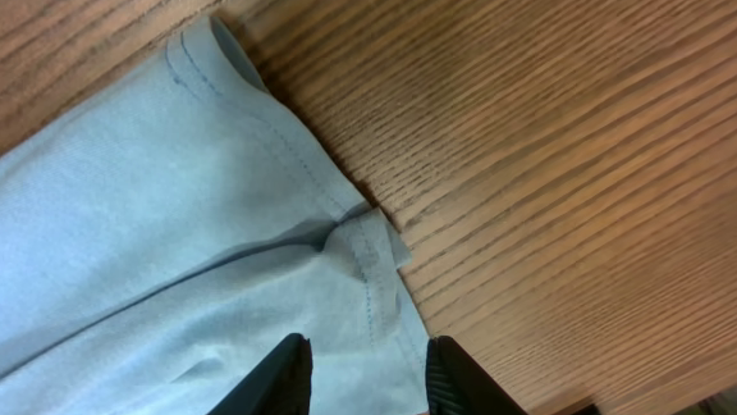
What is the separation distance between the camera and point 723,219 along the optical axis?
20.4 centimetres

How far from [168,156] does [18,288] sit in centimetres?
8.6

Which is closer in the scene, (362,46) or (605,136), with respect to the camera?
(362,46)

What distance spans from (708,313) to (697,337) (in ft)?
0.067

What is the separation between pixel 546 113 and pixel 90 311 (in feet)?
0.663

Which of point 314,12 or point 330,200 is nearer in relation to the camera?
point 314,12

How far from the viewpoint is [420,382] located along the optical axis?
21.7 cm

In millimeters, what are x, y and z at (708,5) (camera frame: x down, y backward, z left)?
(-74, -150, -124)

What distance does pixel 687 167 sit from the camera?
0.606 feet

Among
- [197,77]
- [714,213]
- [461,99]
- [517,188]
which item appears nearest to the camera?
[197,77]

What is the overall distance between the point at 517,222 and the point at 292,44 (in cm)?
12.0

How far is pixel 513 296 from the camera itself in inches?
8.17

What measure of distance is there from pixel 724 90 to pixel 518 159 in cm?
8.9

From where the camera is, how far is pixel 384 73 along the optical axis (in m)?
0.144

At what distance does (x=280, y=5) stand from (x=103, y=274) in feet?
0.405

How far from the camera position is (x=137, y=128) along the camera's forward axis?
0.136m

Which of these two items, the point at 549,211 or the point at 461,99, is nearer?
the point at 461,99

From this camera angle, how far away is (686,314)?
23.6 cm

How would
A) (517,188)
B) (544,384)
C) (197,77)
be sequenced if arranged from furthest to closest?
(544,384)
(517,188)
(197,77)

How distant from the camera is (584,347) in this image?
0.776 feet

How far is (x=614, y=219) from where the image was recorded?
193mm

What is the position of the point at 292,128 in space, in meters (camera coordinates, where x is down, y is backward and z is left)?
(-0.028, -0.146, 0.027)

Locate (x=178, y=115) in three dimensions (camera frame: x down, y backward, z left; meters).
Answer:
(-0.030, -0.136, 0.063)
